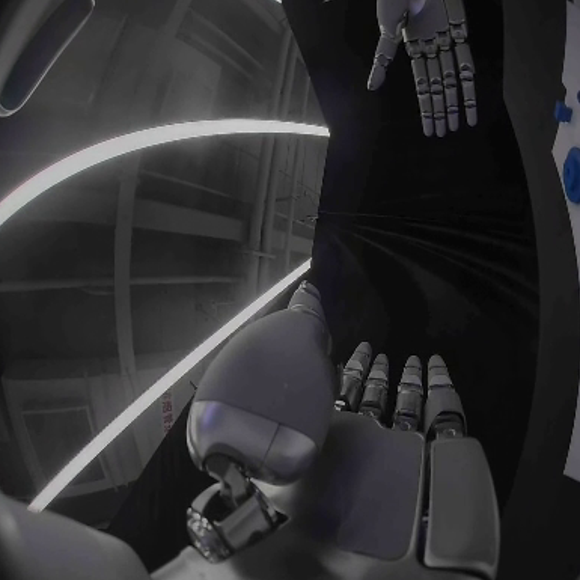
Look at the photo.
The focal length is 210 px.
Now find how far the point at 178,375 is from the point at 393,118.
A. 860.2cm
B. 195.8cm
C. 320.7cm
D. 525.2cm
B
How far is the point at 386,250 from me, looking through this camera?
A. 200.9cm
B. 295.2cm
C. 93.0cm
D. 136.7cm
C
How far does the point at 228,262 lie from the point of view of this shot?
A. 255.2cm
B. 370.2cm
A
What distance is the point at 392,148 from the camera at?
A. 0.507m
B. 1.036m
B
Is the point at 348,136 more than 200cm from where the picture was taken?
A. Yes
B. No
B
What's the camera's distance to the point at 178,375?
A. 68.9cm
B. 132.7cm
B
